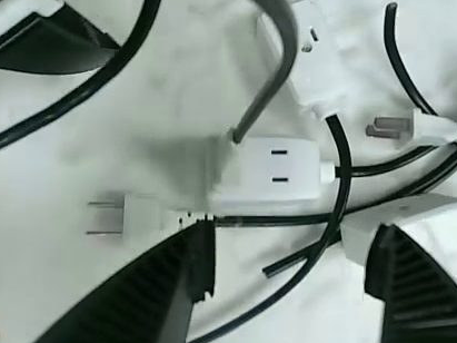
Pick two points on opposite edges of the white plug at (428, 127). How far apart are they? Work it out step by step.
Physical size ≈ 1.3 cm
Opposite edges: (425, 145), (431, 115)
Apparent size = √((431 - 425)² + (145 - 115)²) = 31 px
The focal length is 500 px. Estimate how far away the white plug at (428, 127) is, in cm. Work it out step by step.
Distance = focal length × physical size / apparent size = 500 × 1.3 / 31 = 21.0 cm
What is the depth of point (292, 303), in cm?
21.3
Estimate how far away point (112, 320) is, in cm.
9.4
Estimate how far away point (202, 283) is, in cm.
12.5
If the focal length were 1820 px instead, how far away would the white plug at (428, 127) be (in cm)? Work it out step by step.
Distance = focal length × physical size / apparent size = 1820 × 1.3 / 31 = 76.3 cm
